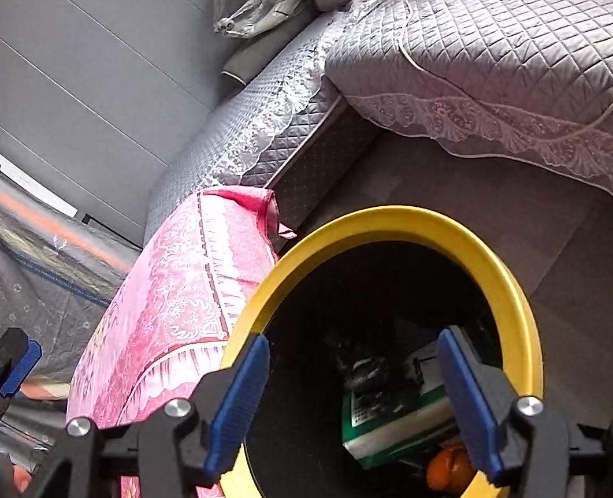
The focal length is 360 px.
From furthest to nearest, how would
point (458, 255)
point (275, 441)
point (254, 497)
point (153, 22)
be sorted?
point (153, 22) → point (275, 441) → point (254, 497) → point (458, 255)

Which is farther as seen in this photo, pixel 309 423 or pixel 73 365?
pixel 73 365

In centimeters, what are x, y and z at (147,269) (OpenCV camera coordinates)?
(-27.9, 3.5, 57.8)

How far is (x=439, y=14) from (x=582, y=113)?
1.480 feet

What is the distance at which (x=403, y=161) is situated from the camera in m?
1.145

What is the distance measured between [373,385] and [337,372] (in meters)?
0.055

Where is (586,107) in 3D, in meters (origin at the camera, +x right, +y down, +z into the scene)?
(0.346, -0.184, 0.318)

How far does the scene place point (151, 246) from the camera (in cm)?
64.2

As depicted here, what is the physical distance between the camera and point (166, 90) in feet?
5.769

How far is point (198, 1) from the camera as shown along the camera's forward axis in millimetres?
1578

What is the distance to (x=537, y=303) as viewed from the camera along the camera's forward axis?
1.953 ft

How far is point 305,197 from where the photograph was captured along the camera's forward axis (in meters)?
1.266

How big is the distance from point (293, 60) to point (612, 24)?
1.169 m

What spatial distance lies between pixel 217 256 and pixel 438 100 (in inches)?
20.18

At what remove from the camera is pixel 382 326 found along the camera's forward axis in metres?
0.333

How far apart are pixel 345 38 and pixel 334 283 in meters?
0.903

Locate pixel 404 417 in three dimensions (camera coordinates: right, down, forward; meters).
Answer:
(0.079, 0.143, 0.267)

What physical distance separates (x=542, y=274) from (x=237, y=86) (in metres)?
1.797

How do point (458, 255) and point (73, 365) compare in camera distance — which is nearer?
point (458, 255)

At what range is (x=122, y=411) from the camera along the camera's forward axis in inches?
16.04

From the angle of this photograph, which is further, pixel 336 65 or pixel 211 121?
pixel 211 121

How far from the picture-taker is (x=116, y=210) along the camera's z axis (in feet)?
6.327

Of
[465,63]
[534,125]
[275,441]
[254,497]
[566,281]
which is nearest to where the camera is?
[254,497]
